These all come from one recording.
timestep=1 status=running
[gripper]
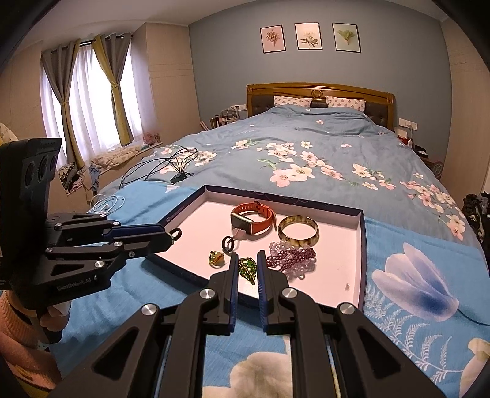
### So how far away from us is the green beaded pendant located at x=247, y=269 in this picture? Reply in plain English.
It's 12.9 cm away.

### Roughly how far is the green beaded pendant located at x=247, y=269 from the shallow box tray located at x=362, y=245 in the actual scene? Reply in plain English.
Roughly 17.5 cm in a straight line.

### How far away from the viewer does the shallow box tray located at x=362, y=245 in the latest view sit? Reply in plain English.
Roughly 21.2 cm.

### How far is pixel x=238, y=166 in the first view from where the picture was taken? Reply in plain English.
Close to 62.3 cm.

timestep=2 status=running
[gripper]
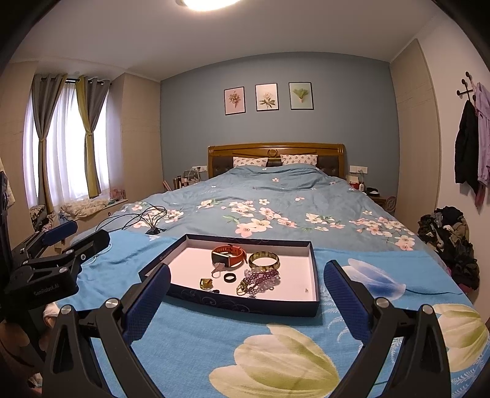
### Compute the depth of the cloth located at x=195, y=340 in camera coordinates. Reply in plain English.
It's roughly 19.4 cm from the lens.

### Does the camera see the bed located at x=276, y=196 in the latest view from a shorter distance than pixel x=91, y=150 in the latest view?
Yes

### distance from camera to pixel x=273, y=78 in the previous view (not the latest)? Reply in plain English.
About 189.9 cm.

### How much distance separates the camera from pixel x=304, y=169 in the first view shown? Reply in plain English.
It's about 59.3 cm away.

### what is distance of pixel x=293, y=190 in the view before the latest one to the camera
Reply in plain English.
50.5 cm from the camera.

